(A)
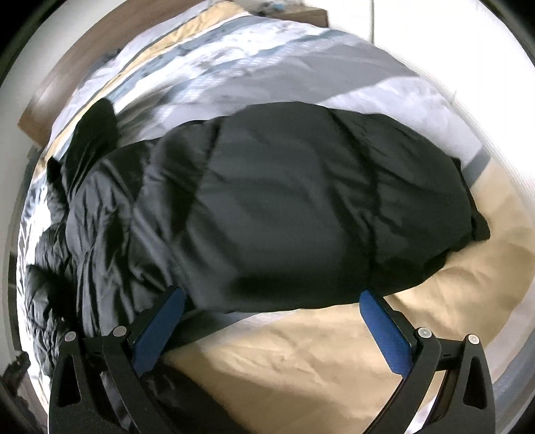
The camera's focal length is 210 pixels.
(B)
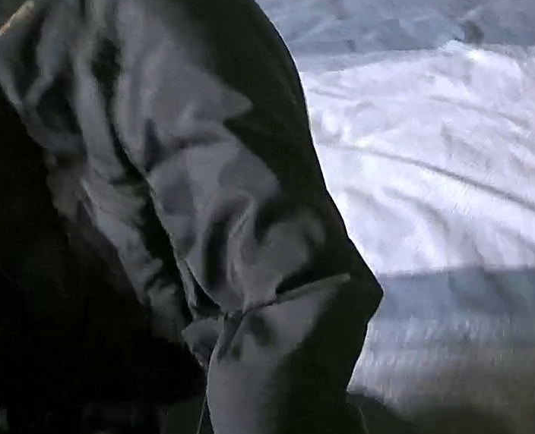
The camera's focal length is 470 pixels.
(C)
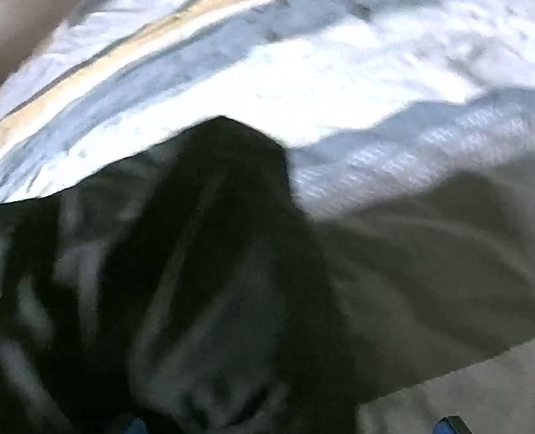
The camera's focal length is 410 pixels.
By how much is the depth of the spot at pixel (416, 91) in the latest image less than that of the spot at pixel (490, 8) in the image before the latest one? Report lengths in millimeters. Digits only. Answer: 137
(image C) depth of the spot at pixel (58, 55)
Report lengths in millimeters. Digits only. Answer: 1102
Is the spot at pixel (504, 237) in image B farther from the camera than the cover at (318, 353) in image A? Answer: Yes
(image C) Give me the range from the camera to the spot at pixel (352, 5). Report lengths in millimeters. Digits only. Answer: 675
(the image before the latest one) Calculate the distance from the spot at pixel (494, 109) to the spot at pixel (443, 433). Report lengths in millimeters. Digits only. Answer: 319
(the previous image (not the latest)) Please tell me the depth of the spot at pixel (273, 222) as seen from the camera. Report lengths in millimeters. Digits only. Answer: 105
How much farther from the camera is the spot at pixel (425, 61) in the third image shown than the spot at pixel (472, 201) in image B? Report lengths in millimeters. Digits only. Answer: 78
